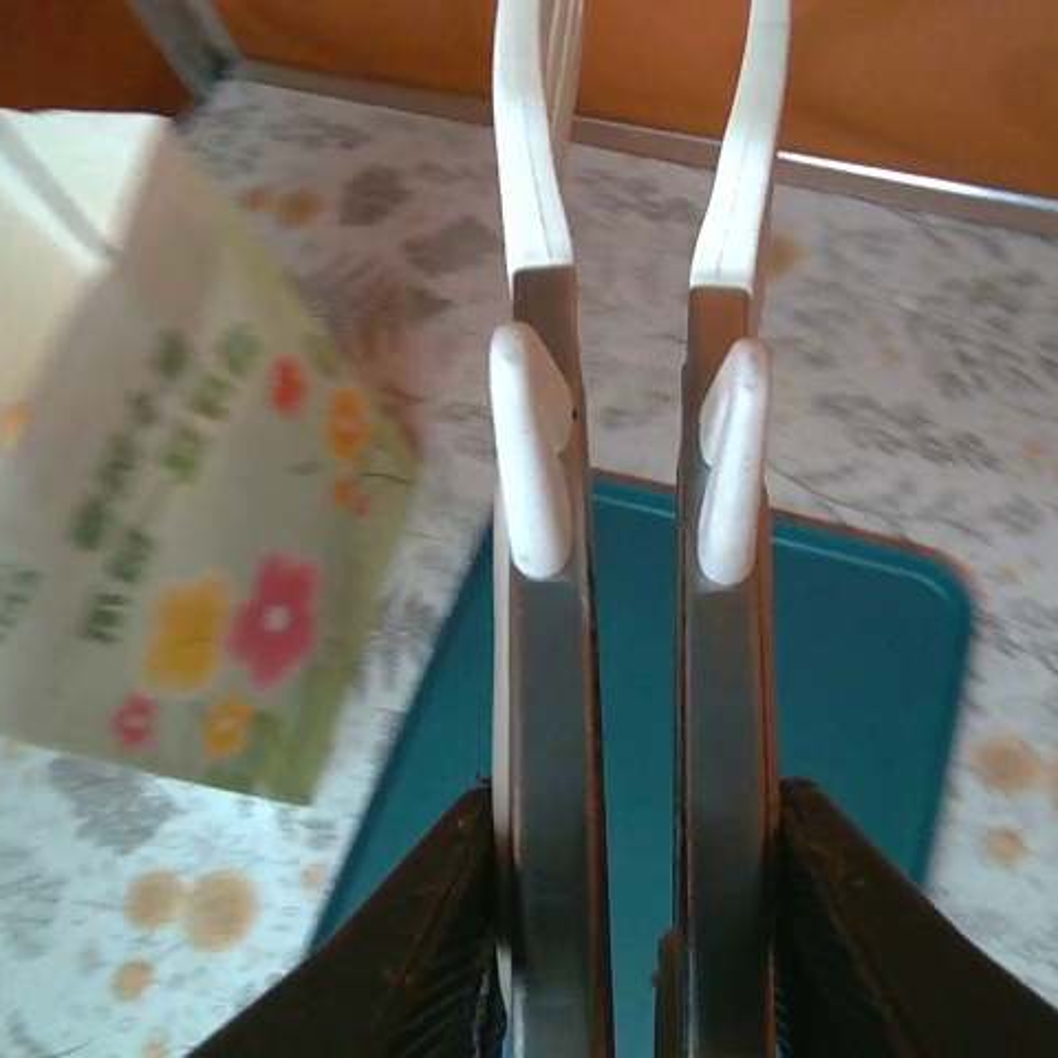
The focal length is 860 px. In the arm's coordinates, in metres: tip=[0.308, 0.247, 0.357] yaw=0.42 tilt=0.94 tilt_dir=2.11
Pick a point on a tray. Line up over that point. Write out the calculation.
Tray: pixel (860, 664)
Spot straight below the gripper: (638, 824)
Offset right in the picture ≈ 0.063 m
Offset up in the picture ≈ 0.121 m
Picture right, in the arm's axes = (cos(yaw), sin(yaw)) = (cos(0.42), sin(0.42)) = (0.913, 0.408)
Picture up, in the arm's axes = (-sin(yaw), cos(yaw)) = (-0.408, 0.913)
Move = offset right · picture right + offset up · picture up = 0.063 · (0.913, 0.408) + 0.121 · (-0.408, 0.913) = (0.008, 0.136) m
Target = tip + move = (0.308, 0.247) + (0.008, 0.136) = (0.316, 0.383) m
Length of the move = √(0.008² + 0.136²) = 0.136 m
Lined up before the move (within 0.02 m)? 0.136 ≥ 0.02, so no
